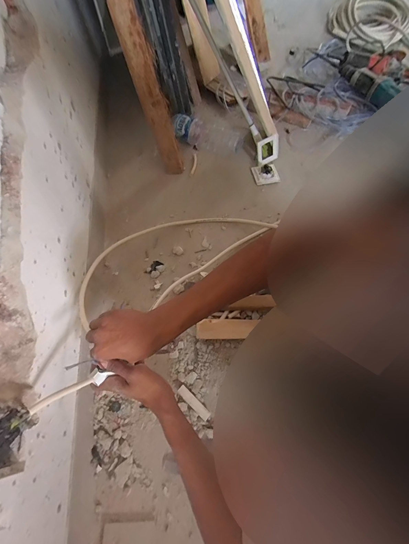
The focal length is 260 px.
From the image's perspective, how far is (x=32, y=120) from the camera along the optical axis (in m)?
0.496

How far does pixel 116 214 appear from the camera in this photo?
2.726 feet

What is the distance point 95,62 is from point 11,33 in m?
0.556

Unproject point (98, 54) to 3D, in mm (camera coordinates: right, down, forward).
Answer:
(-432, -888, 1073)

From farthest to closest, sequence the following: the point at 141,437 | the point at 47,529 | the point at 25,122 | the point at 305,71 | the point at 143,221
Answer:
the point at 305,71 > the point at 143,221 > the point at 141,437 > the point at 25,122 > the point at 47,529

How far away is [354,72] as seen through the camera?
100.3cm

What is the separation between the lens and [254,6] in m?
0.968

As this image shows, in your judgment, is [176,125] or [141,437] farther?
[176,125]

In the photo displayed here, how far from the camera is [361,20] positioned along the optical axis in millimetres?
1090

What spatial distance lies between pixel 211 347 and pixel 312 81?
1.141 m

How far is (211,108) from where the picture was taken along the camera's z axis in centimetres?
107.7

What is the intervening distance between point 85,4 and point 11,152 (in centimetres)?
96.8

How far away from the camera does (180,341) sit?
2.131ft

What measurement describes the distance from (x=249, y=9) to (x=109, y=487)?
1534 millimetres

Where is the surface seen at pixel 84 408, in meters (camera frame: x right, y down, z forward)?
(-0.255, 0.290, 0.561)

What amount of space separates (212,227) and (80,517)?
0.723 meters

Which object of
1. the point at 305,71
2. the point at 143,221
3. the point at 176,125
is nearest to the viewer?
the point at 143,221

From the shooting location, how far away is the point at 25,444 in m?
0.364

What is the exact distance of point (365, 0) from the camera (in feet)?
3.572

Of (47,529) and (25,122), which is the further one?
(25,122)

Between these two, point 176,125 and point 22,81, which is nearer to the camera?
point 22,81

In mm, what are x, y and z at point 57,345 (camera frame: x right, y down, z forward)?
(-265, 133, 474)

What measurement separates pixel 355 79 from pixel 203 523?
138.7 centimetres
